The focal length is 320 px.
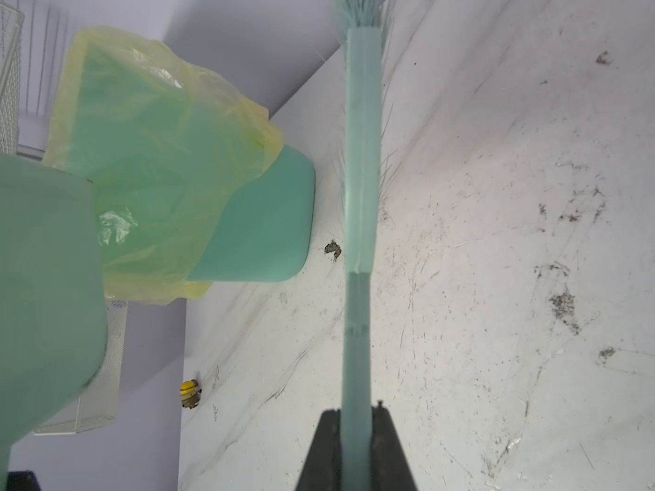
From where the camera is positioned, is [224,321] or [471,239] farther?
[224,321]

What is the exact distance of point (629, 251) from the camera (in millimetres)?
188

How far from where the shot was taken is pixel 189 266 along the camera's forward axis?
1.130 ft

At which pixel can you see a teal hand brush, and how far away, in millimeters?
[360, 167], 90 millimeters

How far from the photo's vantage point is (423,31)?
342 millimetres

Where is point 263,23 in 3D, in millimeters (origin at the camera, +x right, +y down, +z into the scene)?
(-88, -293, 453)

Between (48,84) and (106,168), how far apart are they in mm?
438

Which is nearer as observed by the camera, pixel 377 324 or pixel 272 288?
pixel 377 324

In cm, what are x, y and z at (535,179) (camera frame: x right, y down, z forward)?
(16.5, -4.9, 23.6)

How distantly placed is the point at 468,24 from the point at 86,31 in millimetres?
349

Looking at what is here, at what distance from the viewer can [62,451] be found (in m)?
0.641

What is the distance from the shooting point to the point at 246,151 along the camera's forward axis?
351 mm

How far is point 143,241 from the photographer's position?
0.297 metres

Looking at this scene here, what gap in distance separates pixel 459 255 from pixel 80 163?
1.037 feet

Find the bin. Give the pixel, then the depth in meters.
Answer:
[249, 226], 0.372 meters

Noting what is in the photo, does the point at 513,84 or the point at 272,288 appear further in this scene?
the point at 272,288

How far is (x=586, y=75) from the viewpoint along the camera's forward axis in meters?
0.218

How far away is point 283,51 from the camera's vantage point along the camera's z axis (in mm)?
493

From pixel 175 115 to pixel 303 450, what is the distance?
38.0cm
